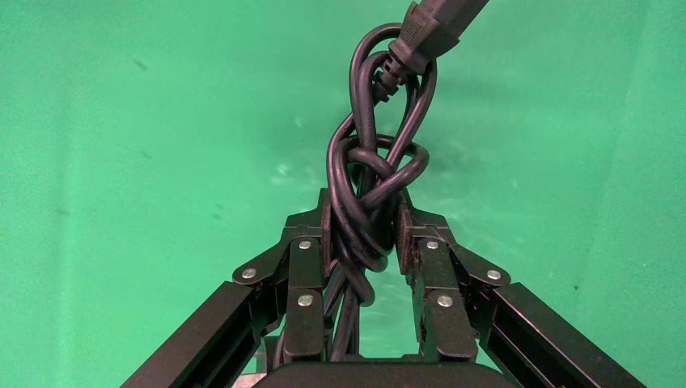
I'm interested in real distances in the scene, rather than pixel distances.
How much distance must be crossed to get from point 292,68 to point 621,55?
0.189m

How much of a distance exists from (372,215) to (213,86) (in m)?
0.141

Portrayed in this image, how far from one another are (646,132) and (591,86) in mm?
42

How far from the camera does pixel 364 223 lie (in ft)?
0.463

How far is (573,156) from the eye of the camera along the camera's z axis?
204 millimetres

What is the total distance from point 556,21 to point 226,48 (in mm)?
193

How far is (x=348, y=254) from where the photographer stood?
148 mm

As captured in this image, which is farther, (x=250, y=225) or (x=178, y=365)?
(x=250, y=225)

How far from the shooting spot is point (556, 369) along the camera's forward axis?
85mm

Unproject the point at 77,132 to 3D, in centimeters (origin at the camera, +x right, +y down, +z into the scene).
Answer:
(-17.5, -4.3, 22.9)

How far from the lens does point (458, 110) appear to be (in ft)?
0.677

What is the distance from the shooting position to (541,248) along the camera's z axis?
0.706 feet

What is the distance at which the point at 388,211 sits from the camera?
15.1 centimetres

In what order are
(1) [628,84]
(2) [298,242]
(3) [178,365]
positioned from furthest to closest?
(1) [628,84], (2) [298,242], (3) [178,365]

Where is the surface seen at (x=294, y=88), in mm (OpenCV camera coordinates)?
(-30, -68, 216)

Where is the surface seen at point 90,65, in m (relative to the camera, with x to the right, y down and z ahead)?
(-0.161, -0.085, 0.222)

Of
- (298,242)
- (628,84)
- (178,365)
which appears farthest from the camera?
(628,84)

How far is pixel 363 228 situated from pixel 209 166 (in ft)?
0.431

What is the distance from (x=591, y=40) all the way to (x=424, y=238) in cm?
16.8

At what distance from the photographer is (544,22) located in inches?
7.76

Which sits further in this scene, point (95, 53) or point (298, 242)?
point (95, 53)

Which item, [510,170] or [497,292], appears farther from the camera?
[510,170]

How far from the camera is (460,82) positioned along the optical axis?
0.670ft
